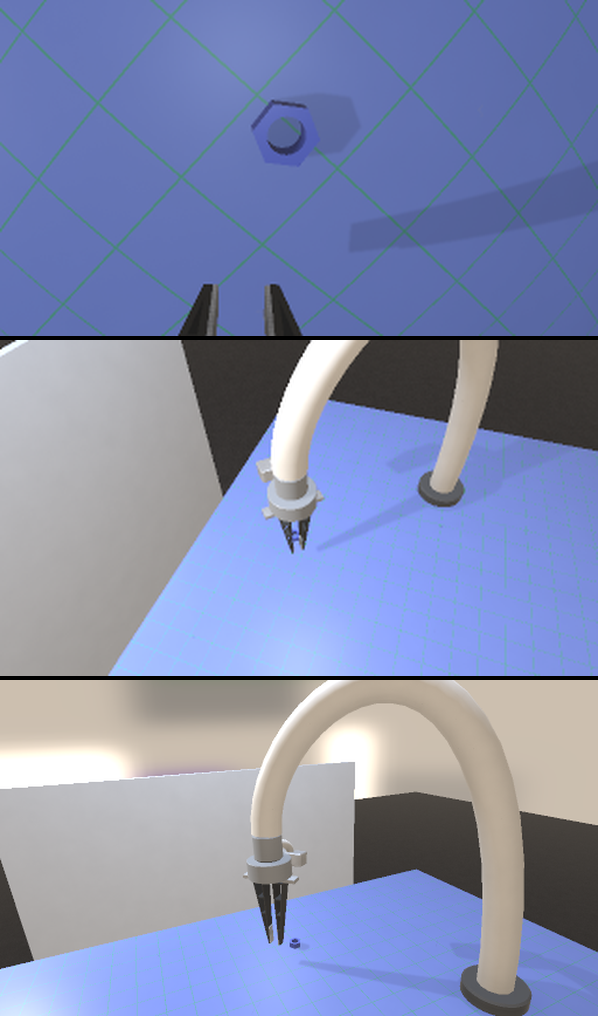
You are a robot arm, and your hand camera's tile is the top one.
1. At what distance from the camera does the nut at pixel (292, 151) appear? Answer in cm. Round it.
15
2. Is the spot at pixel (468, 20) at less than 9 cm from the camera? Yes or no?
no
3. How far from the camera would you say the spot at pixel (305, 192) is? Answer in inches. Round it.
6
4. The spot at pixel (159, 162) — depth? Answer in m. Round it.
0.15
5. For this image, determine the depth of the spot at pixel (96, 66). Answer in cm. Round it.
13
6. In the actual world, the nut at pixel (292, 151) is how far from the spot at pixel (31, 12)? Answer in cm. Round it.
10
